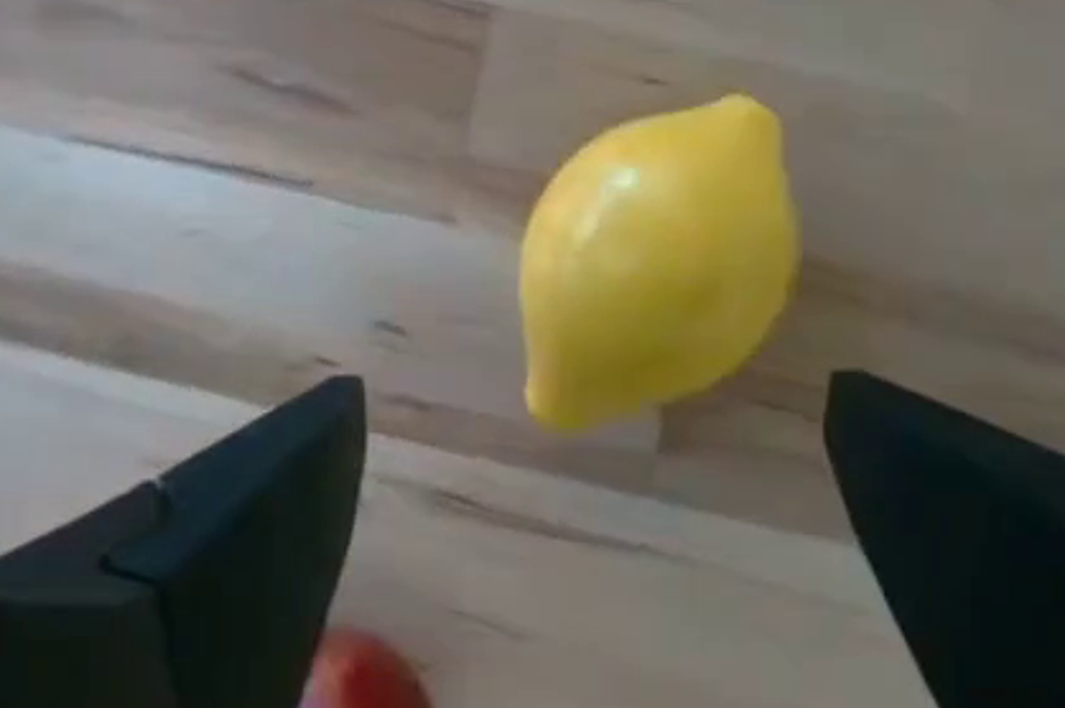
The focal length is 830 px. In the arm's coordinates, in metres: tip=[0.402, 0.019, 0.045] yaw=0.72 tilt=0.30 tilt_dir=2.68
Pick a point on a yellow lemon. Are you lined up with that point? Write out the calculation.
Yellow lemon: at (661, 238)
Spot straight below the gripper: (617, 361)
Gap right in the image ≈ 0.007 m
Gap up in the image ≈ 0.020 m
Image right, in the arm's axes = (cos(yaw), sin(yaw)) = (cos(0.72), sin(0.72)) = (0.752, 0.659)
Image up, in the arm's axes = (-sin(yaw), cos(yaw)) = (-0.659, 0.752)
Move = gap right * image right + gap up * image up = 0.007 * (0.752, 0.659) + 0.020 * (-0.659, 0.752) = (-0.008, 0.020) m
Goal = tip + move = (0.402, 0.019) + (-0.008, 0.020) = (0.394, 0.039) m
Length of the move = sqrt((-0.008)^2 + 0.020^2) = 0.022 m
Lined up (within 0.02 m)? 0.022 >= 0.02, so no
